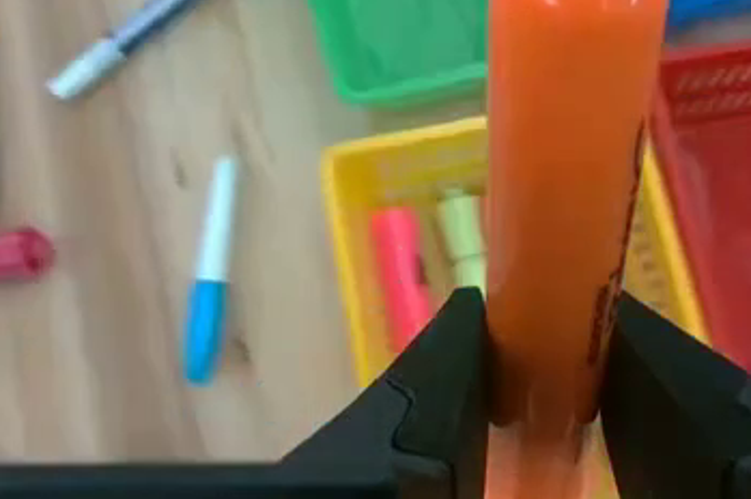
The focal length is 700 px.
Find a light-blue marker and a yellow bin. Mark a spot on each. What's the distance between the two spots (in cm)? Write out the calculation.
Light-blue marker: pixel (205, 321), depth ≈ 26.3 cm
Yellow bin: pixel (397, 168), depth ≈ 25.2 cm
Offset across the image ≈ 9.4 cm
Depth offset = 26.3 - 25.2 = 1.1 cm
Distance = sqrt(offset across the image^2 + depth offset^2) = sqrt(9.4^2 + 1.1^2) = 9.5 cm
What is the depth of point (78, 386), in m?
0.27
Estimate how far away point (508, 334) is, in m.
0.09
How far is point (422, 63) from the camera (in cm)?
30.3
